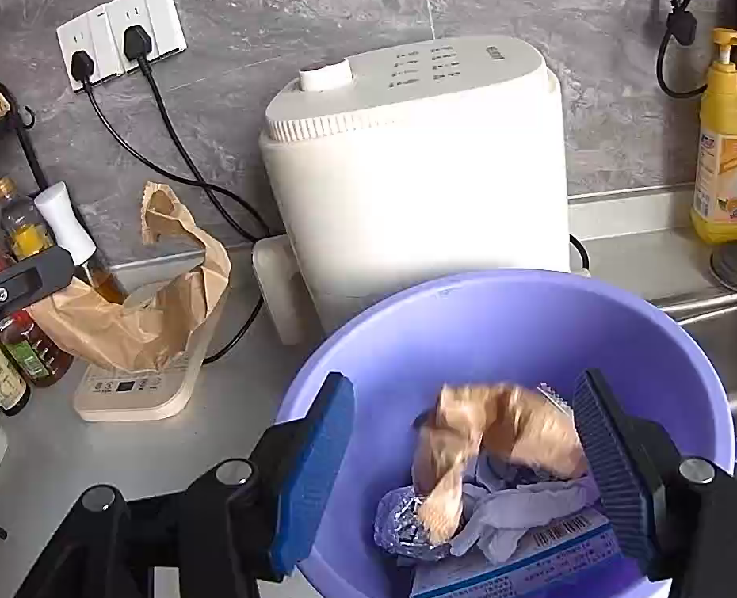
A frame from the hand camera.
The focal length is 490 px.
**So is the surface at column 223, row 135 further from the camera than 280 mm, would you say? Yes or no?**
yes

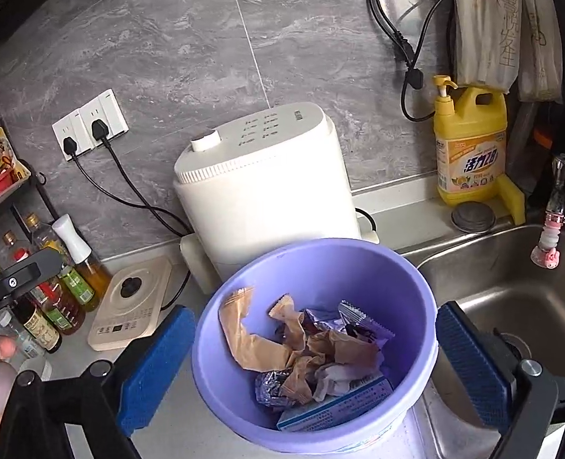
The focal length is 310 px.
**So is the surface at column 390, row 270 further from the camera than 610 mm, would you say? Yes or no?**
no

